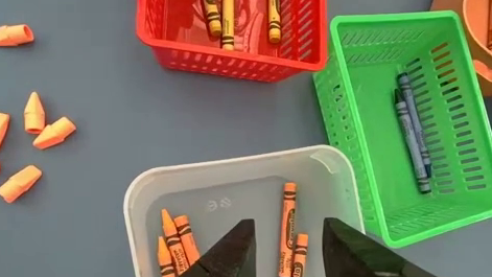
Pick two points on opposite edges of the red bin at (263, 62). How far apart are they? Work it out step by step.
True size: about 11.2 cm
Edge pixels: (140, 39), (326, 39)
Size in pixels = 326 - 140 = 186 px
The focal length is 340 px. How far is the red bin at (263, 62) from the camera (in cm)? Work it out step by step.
Depth = focal length * true size / size in pixels = 340 * 11.2 / 186 = 20.5 cm
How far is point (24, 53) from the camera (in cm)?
21.5
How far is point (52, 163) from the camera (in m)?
0.211
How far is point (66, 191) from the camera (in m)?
0.211
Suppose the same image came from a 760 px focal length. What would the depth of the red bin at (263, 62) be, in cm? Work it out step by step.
Depth = focal length * true size / size in pixels = 760 * 11.2 / 186 = 45.8 cm
